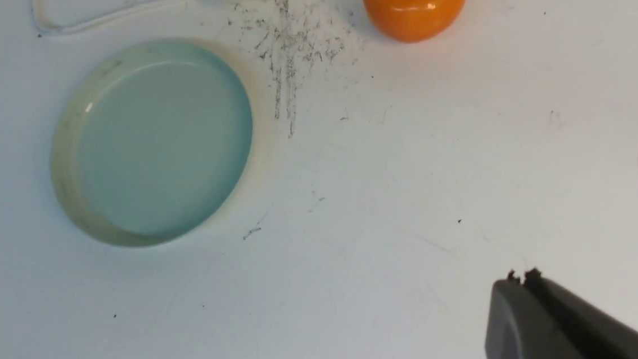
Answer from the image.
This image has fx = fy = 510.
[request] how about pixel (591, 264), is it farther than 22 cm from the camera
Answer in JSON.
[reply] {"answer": true}
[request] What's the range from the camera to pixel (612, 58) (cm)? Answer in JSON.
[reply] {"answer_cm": 39.7}
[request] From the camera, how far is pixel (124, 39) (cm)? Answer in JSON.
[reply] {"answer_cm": 50.4}
